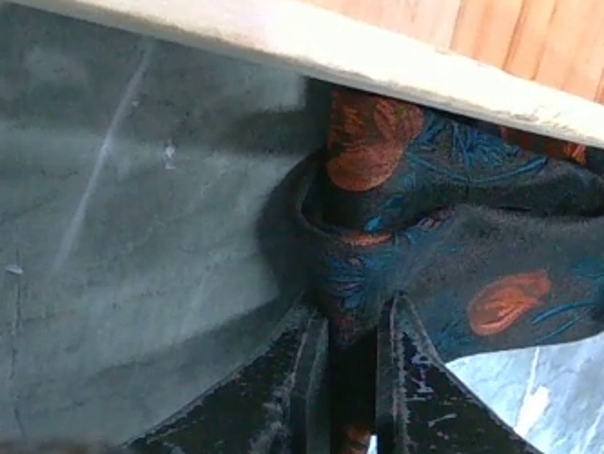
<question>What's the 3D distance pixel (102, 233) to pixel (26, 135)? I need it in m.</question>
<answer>0.020 m</answer>
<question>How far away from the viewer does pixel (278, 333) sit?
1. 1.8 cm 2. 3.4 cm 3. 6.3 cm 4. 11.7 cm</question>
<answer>4</answer>
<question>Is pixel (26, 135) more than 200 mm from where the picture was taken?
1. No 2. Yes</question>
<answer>1</answer>
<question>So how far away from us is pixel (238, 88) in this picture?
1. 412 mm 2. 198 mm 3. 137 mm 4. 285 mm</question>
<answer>3</answer>
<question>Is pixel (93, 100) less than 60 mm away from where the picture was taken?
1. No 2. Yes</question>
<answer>1</answer>
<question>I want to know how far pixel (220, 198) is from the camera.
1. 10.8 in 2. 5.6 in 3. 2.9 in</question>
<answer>2</answer>
